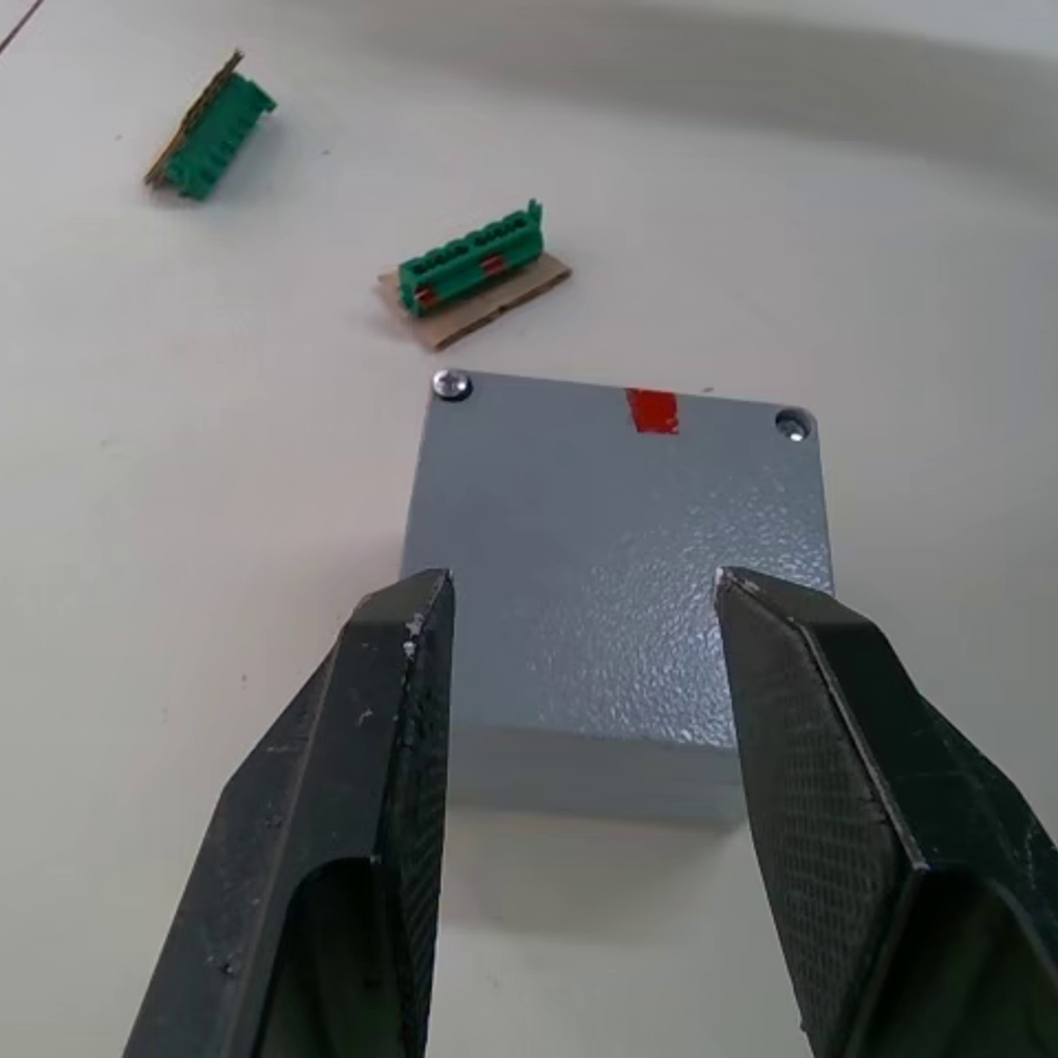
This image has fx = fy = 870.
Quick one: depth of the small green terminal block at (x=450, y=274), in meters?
Roughly 0.227 m.

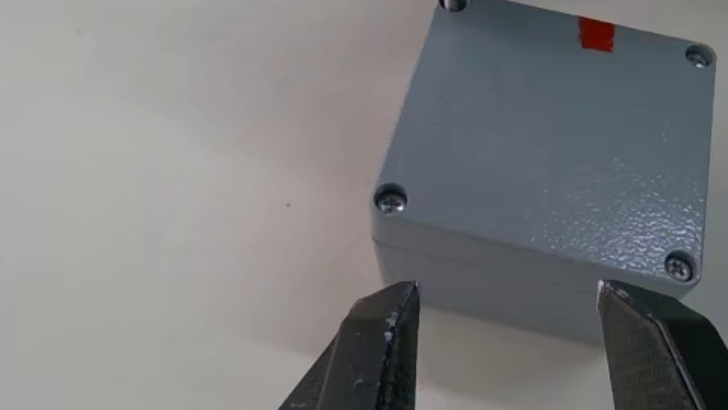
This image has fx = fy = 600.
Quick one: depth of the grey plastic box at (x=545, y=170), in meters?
Roughly 0.135 m.

